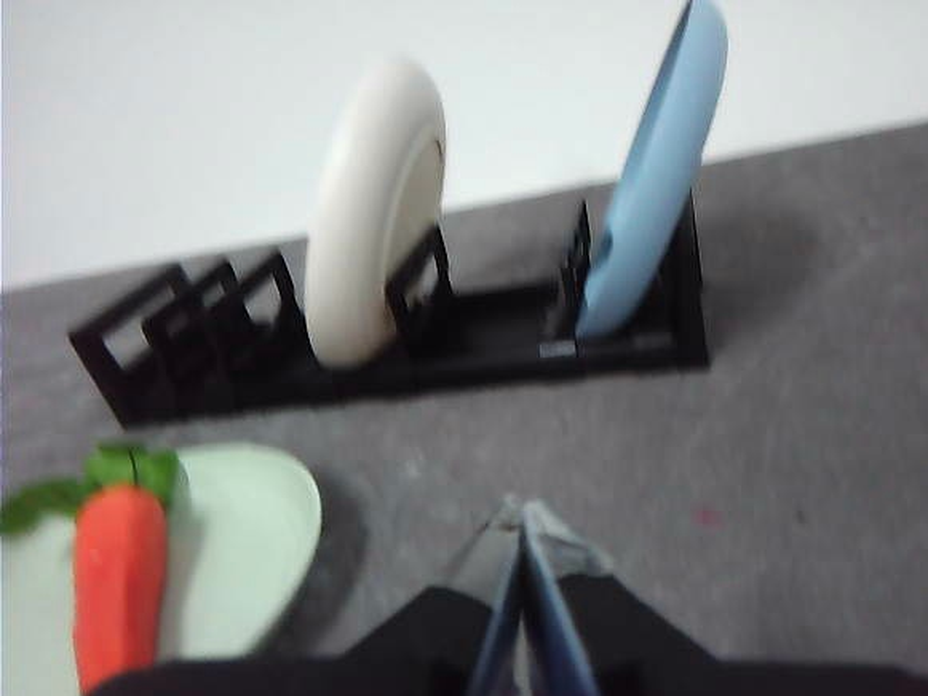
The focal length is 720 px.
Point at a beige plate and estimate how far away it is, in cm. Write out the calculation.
Location: (371, 209)
Opposite edges: (335, 367), (416, 64)
Size in pixels = sqrt((416 - 335)**2 + (367 - 64)**2) = 314 px
Real size ~ 17.8 cm
Distance from the camera = focal length * real size / size in pixels = 720 * 17.8 / 314 = 40.8 cm
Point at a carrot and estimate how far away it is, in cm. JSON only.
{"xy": [117, 580], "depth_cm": 30.9}
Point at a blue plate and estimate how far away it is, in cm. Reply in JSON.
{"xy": [655, 160], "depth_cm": 34.5}
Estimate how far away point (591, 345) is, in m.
0.418
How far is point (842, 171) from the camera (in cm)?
60.6
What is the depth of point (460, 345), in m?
0.488
